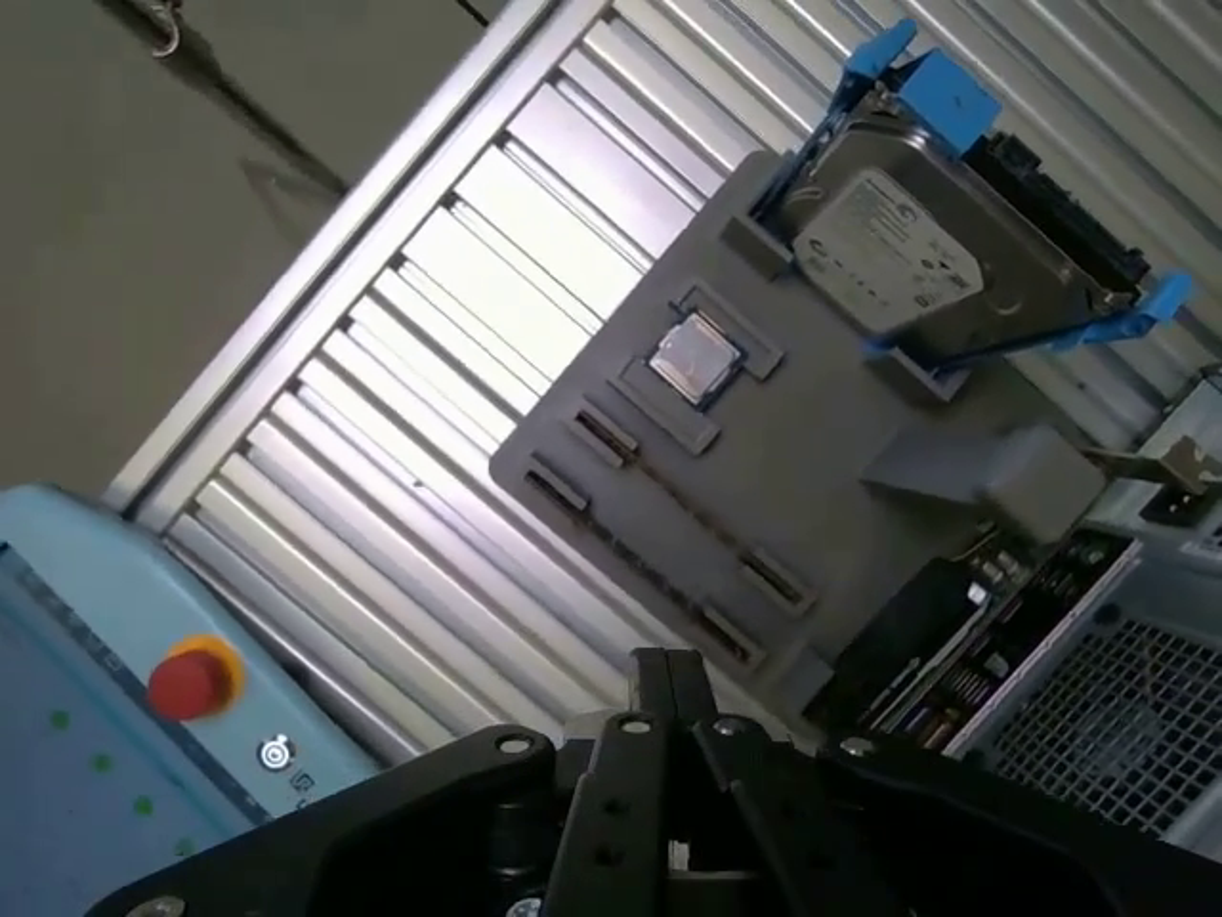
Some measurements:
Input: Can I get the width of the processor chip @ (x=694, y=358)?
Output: About 3.5 centimetres across.
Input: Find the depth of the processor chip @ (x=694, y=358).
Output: Close to 35.3 centimetres.
